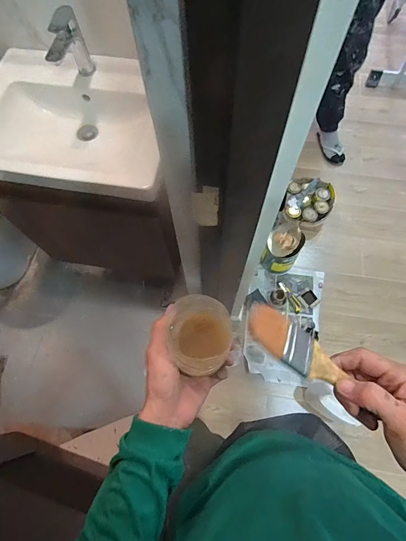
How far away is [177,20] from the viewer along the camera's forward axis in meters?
0.28

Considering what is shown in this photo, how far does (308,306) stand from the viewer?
154.2 centimetres

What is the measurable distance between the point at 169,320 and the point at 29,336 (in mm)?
1464

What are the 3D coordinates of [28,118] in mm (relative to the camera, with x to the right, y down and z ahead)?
(-527, -459, 951)

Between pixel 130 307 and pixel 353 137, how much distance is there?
1.63 metres

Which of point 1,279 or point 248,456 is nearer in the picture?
point 248,456

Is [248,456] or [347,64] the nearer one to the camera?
[248,456]

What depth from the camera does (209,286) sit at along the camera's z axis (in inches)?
38.08

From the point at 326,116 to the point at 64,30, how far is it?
146.0 cm

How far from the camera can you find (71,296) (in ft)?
5.23

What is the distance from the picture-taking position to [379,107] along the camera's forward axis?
2.10 metres

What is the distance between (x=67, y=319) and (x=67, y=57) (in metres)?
1.12

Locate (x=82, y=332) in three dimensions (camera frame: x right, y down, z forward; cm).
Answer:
(-59.4, 30.6, 156.2)

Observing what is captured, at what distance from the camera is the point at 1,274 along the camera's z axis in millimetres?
1603

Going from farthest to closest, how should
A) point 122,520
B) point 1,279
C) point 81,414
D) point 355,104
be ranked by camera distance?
point 355,104 > point 1,279 > point 81,414 > point 122,520

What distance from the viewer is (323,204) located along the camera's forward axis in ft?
5.45

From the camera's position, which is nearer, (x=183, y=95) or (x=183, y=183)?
(x=183, y=95)

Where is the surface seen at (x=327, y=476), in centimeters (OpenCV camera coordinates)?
(14.8, 24.5, 37.7)

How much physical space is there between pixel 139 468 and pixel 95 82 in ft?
3.30

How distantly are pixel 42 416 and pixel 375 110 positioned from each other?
2.65 meters

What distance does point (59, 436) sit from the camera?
139.7cm

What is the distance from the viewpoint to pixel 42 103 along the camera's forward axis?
970mm

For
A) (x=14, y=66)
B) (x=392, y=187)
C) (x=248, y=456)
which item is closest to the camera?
(x=248, y=456)
